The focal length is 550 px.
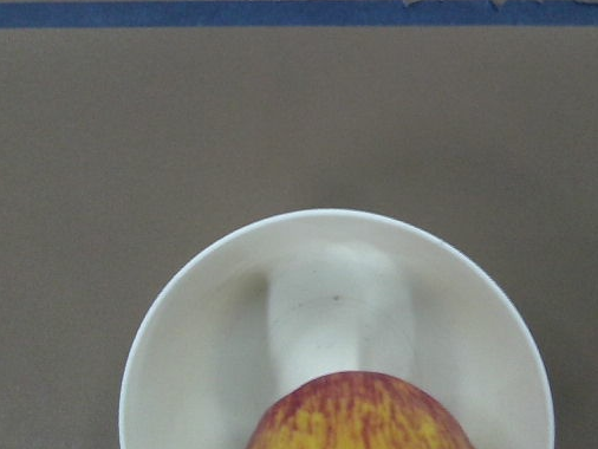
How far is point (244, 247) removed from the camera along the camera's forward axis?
0.166 m

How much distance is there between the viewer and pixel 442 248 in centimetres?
16.0

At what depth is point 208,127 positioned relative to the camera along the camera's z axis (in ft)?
0.660

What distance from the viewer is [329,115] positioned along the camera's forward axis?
0.647 feet

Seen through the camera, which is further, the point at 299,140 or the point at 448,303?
the point at 299,140

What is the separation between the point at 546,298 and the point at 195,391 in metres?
0.125

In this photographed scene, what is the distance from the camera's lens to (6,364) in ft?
0.685

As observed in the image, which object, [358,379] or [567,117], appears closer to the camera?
[358,379]

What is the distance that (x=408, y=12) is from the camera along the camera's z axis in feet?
0.637

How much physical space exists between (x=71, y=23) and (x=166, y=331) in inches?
4.80

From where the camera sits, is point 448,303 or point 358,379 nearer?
point 358,379

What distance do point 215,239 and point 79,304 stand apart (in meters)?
0.056

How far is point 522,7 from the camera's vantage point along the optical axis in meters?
0.191

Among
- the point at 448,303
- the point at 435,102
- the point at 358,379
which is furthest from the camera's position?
the point at 435,102

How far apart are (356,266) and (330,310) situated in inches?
0.76

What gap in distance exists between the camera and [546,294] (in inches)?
7.51

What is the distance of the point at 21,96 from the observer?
0.680ft

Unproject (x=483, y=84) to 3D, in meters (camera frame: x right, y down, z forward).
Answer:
(0.065, -0.050, 0.192)

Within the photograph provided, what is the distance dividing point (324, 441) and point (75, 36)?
0.167 m

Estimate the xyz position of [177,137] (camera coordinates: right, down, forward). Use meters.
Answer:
(-0.044, -0.032, 0.202)

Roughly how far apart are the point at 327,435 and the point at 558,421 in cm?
10.4

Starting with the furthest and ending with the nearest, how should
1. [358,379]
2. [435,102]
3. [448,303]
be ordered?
[435,102], [448,303], [358,379]

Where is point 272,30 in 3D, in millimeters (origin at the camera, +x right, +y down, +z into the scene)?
(-10, -70, 199)
